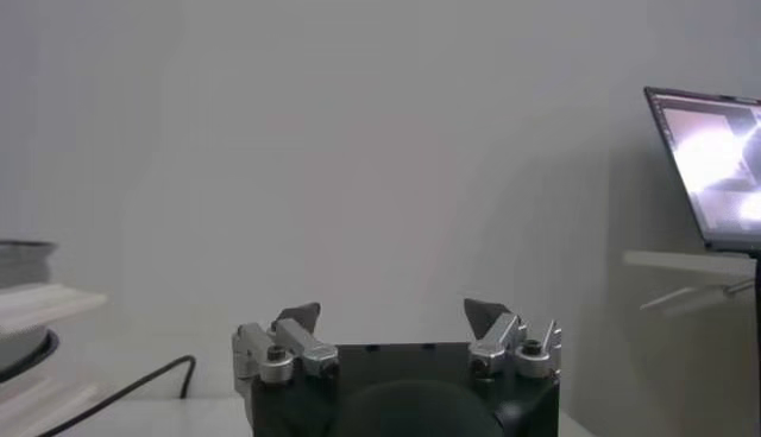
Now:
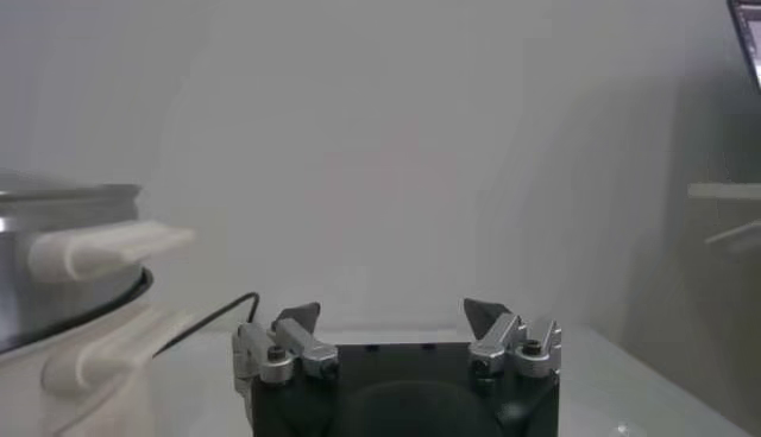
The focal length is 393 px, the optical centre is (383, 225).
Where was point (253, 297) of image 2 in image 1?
[189, 361]
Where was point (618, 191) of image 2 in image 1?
[560, 256]
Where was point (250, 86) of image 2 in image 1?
[204, 145]
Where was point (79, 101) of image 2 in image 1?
[20, 151]
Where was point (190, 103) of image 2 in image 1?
[141, 159]
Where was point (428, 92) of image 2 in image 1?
[379, 157]
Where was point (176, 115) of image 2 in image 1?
[125, 170]
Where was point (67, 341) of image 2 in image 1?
out of view
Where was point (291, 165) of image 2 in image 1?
[241, 223]
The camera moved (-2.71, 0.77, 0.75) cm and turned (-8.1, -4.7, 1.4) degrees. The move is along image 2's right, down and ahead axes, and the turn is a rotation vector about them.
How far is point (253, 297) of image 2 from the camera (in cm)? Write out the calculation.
Same point in image 1: (189, 361)
Lens distortion: small
Without the rotation = (189, 361) rotated by (8.1, 4.7, -1.4) degrees = (236, 302)
Disparity in x = 236 - 253 = -17 px
Pixels from centre = 236 - 383 = -147 px
Depth = (focal length * move right - pixels from centre * move ahead) / disparity = (393 * (-2.71) - (-147) * 0.75) / (-17) = (-1065.03 - (-110.25)) / (-17) = -954.78 / (-17) = 56.2 cm
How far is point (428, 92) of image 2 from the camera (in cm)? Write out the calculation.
Same point in image 1: (379, 157)
Lens distortion: small
Without the rotation = (379, 157) rotated by (8.1, 4.7, -1.4) degrees = (409, 97)
Disparity in x = 409 - 428 = -19 px
Pixels from centre = 409 - 383 = 26 px
Depth = (focal length * move right - pixels from centre * move ahead) / disparity = (393 * (-2.71) - 26 * 0.75) / (-19) = (-1065.03 - 19.5) / (-19) = -1084.53 / (-19) = 57.1 cm
